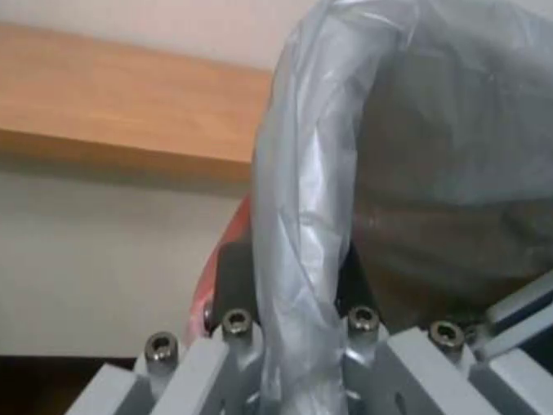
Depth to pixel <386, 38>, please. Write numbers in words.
five inches
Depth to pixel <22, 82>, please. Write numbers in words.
fourteen inches
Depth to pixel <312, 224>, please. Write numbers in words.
four inches
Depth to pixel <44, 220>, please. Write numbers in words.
twelve inches
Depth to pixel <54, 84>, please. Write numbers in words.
fourteen inches
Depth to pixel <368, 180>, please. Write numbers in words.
seven inches
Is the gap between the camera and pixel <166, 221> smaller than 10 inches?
no
